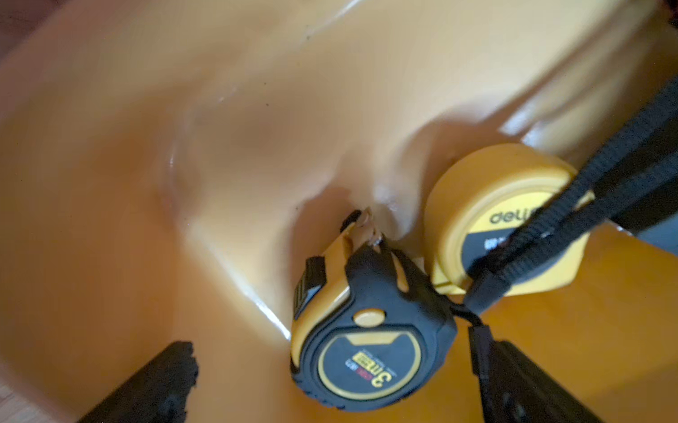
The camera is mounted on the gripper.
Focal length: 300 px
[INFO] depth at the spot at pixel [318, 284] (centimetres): 11.1
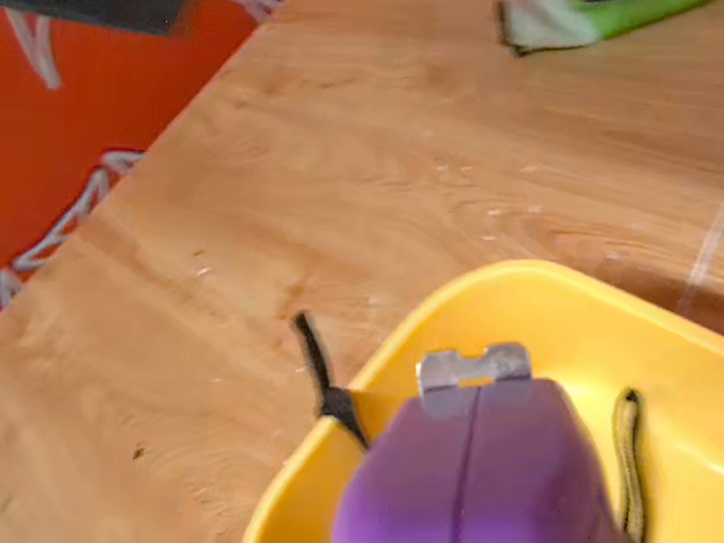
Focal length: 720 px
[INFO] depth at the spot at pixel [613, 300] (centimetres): 23.0
